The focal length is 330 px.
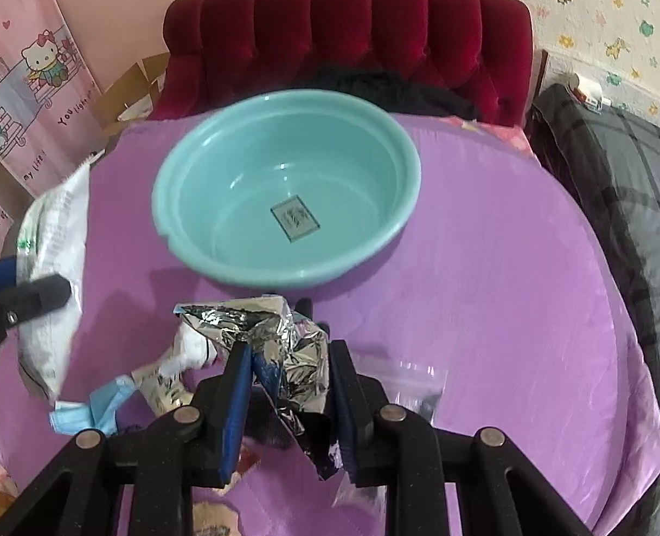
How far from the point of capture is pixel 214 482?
0.059 meters

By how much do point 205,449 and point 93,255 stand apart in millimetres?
436

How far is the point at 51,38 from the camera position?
29.27 inches

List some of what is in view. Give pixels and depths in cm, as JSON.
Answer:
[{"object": "printed wrapper", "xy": [166, 382], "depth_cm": 27.4}, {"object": "basin", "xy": [290, 193], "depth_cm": 41.1}, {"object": "packet", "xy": [52, 269], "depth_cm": 12.7}, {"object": "red tufted chair", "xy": [350, 41], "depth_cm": 85.3}, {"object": "crumpled silver foil wrapper", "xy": [274, 334], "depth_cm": 11.7}]

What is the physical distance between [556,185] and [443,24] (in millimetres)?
723

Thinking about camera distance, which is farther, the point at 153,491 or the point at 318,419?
the point at 318,419

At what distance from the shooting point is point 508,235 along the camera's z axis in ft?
1.170

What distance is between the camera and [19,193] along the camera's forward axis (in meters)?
0.851

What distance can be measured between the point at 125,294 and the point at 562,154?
126.3 centimetres

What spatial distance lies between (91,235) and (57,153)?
1.056 m

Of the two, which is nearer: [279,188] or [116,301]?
[116,301]

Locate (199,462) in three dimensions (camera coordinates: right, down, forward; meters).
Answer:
(-0.027, 0.043, 0.060)

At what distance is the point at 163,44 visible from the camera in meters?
1.019

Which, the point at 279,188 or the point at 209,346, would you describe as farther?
the point at 279,188

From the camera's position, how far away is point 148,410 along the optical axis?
28.0 centimetres

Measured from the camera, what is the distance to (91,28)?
89.1 cm

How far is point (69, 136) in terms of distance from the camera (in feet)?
3.375

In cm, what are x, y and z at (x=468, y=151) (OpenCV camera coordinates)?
(20.5, -16.7, 43.6)
